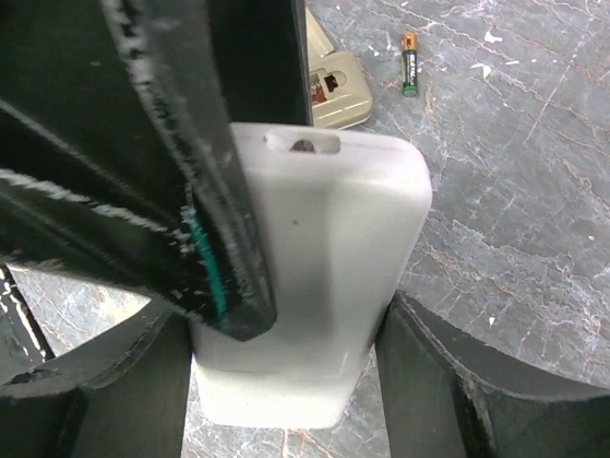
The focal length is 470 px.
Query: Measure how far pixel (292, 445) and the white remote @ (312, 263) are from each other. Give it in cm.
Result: 19.6 cm
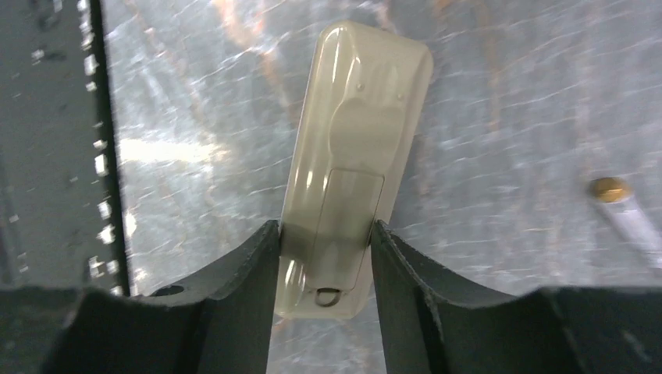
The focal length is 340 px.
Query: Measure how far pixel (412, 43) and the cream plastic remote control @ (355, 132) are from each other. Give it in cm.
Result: 3.9 cm
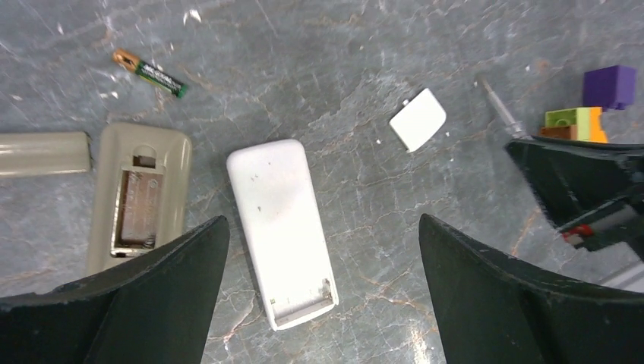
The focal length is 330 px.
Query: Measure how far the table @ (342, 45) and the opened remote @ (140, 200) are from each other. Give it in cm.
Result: 18.0 cm
